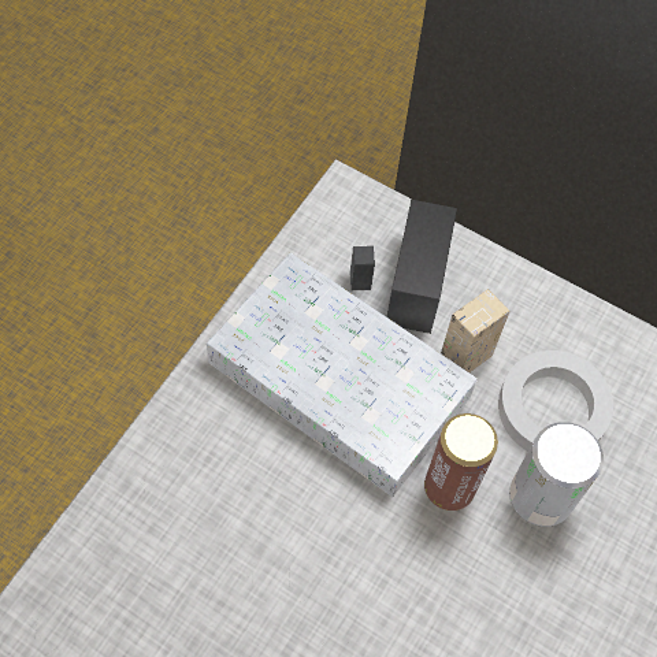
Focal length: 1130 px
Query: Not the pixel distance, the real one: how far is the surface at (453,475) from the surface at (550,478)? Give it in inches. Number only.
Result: 3.5
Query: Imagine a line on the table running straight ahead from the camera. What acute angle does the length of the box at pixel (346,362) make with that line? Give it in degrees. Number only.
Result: 58
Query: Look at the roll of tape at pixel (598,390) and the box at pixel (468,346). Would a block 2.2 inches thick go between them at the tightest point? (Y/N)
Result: N
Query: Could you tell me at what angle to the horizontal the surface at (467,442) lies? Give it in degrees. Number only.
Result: 0
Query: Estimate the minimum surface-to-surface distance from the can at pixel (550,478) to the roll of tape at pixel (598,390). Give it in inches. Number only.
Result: 0.4
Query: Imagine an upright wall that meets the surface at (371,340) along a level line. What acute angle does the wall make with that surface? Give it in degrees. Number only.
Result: 90
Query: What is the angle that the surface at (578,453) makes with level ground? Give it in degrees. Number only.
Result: 0
